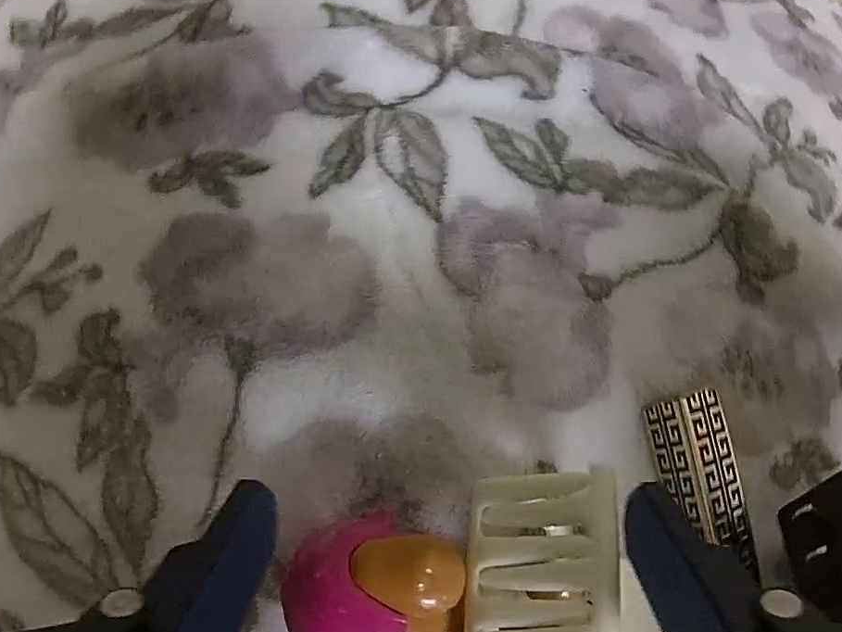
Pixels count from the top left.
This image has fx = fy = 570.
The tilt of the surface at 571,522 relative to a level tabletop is 39 degrees.
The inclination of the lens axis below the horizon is 71 degrees.
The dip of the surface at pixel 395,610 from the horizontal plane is 8 degrees.
